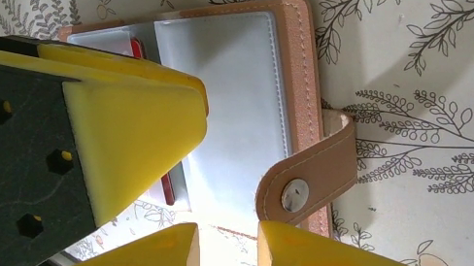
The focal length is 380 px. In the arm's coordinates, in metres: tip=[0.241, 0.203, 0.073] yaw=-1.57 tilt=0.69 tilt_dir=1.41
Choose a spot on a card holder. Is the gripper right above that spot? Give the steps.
Card holder: at (263, 113)
Going straight down, the gripper lands at: (335, 147)
Offset right in the picture ≈ -0.024 m
Offset up in the picture ≈ 0.011 m
Picture right, in the arm's axes = (cos(yaw), sin(yaw)) = (cos(-1.57), sin(-1.57)) = (0.001, -1.000)
Picture up, in the arm's axes = (-sin(yaw), cos(yaw)) = (1.000, 0.001)
Move = offset right × picture right + offset up × picture up = -0.024 × (0.001, -1.000) + 0.011 × (1.000, 0.001) = (0.011, 0.024) m
Goal = tip + move = (0.241, 0.203) + (0.011, 0.024) = (0.252, 0.227) m
Length of the move = √(0.011² + 0.024²) = 0.026 m
Lined up (within 0.02 m)? 0.026 ≥ 0.02, so no
